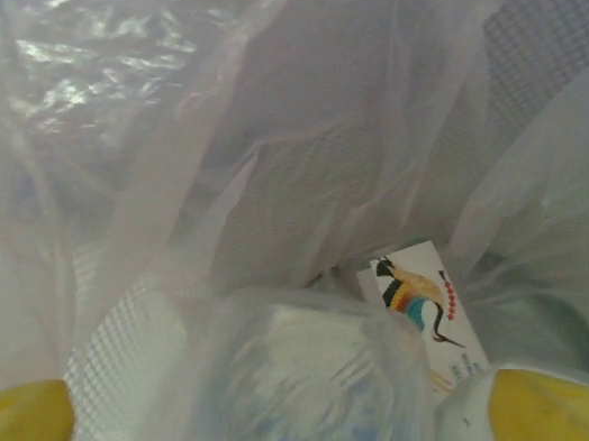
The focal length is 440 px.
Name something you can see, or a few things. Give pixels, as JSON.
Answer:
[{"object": "bin", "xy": [572, 24]}]

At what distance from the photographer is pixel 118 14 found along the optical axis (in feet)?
0.731

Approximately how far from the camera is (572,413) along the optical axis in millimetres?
72

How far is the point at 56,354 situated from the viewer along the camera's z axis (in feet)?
0.833

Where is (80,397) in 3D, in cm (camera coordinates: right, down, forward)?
(-12.5, 10.4, 24.6)

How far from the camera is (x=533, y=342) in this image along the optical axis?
0.900 feet

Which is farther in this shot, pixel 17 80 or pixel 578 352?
pixel 578 352

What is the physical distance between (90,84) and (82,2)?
0.138 feet

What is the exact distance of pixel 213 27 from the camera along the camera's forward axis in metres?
0.230

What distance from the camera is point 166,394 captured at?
23.4 cm

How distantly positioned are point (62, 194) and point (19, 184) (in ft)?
0.085

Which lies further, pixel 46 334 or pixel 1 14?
pixel 46 334

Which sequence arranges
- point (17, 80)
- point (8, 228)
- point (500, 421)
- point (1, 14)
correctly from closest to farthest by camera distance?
1. point (500, 421)
2. point (1, 14)
3. point (17, 80)
4. point (8, 228)

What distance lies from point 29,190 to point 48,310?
74mm

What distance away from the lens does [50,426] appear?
0.271ft

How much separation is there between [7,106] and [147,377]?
0.176 m

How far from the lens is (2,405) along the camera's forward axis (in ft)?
0.246

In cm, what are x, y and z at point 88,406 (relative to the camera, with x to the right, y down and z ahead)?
(-11.9, 10.8, 24.3)
